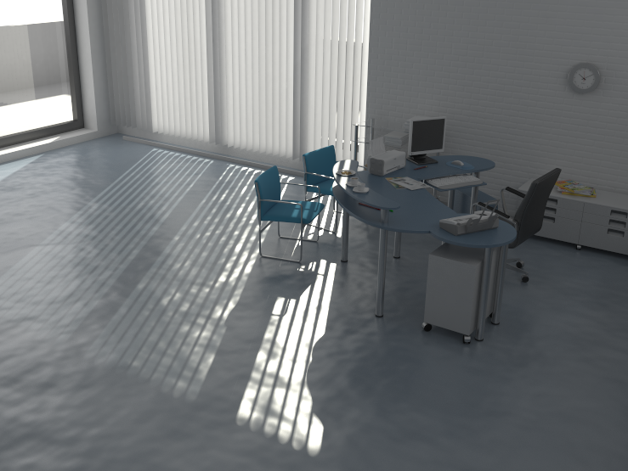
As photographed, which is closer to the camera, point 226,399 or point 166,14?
point 226,399

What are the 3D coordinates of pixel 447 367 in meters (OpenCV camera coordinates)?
(0.89, 0.88, 5.04)

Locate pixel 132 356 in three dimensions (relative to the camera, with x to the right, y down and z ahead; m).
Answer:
(-1.23, 0.82, 5.10)

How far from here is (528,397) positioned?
473 cm

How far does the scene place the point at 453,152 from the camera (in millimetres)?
7889

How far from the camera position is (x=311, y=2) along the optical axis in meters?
8.35

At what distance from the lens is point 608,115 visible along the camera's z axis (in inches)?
274

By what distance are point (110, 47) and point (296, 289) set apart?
580 cm

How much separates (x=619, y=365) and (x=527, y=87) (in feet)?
10.4

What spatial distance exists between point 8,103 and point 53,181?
5.50 feet

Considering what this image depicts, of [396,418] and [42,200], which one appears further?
[42,200]

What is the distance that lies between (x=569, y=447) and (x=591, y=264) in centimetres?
280

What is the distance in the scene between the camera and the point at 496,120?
754 centimetres

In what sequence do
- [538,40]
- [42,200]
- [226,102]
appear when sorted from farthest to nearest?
[226,102] > [42,200] > [538,40]

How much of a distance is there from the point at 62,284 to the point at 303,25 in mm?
4137

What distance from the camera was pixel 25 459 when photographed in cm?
408

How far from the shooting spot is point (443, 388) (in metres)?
4.81

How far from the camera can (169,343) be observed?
17.3 feet

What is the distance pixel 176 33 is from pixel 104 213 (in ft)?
9.73

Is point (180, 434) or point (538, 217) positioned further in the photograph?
point (538, 217)

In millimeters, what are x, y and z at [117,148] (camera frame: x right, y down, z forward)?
(-2624, -1159, 10036)

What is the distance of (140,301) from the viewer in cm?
586

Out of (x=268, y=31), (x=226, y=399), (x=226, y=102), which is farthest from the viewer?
(x=226, y=102)
